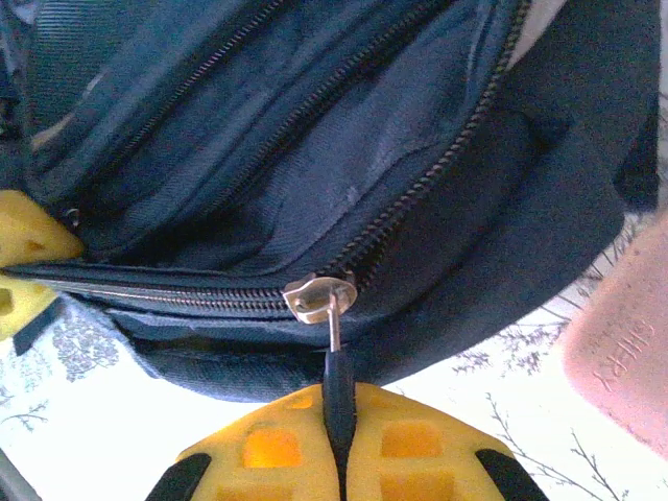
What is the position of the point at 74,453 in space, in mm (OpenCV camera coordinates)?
(-185, 143, 283)

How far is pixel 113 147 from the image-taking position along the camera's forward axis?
16.0 cm

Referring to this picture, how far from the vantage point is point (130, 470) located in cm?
25.9

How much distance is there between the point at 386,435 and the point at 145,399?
0.241 meters

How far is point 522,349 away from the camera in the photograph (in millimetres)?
174

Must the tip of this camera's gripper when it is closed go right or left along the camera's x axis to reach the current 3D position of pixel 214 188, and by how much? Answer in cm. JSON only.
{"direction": "left", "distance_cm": 4.4}

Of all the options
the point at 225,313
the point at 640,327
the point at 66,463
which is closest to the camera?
the point at 225,313

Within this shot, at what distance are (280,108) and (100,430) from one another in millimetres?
264

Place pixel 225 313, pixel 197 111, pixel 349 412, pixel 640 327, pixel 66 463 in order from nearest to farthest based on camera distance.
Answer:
pixel 349 412 → pixel 225 313 → pixel 640 327 → pixel 197 111 → pixel 66 463

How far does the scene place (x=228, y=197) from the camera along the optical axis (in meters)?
0.141

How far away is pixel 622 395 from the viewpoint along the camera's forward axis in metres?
0.133

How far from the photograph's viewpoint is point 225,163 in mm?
141

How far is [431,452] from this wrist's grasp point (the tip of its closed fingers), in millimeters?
29

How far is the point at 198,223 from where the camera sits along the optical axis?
0.474 feet

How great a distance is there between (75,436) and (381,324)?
0.937 feet

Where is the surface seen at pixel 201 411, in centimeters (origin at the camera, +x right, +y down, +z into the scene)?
(-8.0, 9.6, 24.0)

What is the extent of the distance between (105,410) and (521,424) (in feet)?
0.853

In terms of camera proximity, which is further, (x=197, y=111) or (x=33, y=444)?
(x=33, y=444)

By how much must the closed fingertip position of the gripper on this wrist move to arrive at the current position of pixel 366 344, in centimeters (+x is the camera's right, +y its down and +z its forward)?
(0.7, -1.0, 1.8)

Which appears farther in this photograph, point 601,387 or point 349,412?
point 601,387

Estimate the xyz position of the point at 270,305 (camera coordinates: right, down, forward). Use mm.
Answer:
(-15, 12, 91)

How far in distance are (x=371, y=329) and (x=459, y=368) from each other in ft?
0.303

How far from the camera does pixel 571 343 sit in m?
0.141

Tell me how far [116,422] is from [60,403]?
6.1 centimetres

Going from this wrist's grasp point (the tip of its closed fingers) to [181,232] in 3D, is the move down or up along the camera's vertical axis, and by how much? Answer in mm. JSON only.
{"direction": "up", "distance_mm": 42}

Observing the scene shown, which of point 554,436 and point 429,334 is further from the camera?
point 554,436

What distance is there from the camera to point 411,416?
0.073 meters
